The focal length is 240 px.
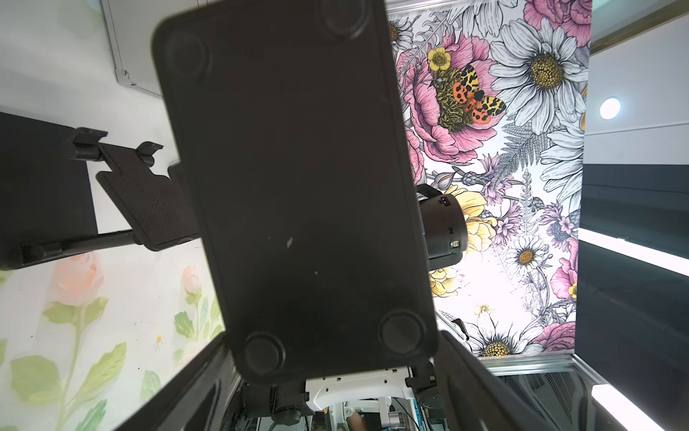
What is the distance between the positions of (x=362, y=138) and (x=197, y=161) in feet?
0.17

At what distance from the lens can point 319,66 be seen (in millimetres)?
67

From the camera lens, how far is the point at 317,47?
0.07m

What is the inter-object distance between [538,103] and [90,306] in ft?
3.27

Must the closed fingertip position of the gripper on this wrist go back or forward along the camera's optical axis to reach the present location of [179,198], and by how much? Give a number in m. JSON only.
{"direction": "forward", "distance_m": 0.141}

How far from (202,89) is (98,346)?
31.5 cm

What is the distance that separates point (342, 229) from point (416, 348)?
4.4 cm

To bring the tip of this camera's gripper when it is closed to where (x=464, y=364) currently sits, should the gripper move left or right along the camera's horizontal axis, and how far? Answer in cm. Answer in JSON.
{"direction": "right", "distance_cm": 4.1}

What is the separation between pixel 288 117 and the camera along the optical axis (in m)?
0.07

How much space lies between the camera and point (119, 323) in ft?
0.89

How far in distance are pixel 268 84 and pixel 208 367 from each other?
3.11 inches

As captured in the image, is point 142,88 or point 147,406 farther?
point 142,88

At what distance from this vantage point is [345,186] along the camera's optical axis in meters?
0.07

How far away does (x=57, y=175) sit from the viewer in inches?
8.74

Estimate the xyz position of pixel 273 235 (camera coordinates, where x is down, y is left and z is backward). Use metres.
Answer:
(0.008, 0.020, -0.076)

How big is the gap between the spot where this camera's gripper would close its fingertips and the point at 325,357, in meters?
0.01

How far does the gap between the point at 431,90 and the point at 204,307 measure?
0.73 metres

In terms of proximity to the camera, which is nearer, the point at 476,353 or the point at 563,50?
the point at 563,50

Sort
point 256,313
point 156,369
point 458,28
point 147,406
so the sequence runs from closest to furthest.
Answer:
point 147,406, point 256,313, point 156,369, point 458,28

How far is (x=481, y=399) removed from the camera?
0.07 m

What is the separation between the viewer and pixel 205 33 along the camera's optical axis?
6.8 centimetres

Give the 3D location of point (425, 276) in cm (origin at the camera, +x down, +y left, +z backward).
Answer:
(2.0, -2.7, -7.5)

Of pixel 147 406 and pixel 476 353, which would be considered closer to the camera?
pixel 147 406

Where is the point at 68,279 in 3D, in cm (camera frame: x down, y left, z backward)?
(6.3, 25.4, -22.7)

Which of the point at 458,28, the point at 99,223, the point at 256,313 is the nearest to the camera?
the point at 256,313

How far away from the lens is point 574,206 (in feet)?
2.40

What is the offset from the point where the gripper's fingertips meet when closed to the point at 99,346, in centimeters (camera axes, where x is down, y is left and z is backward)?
(8.2, 24.3, -15.2)
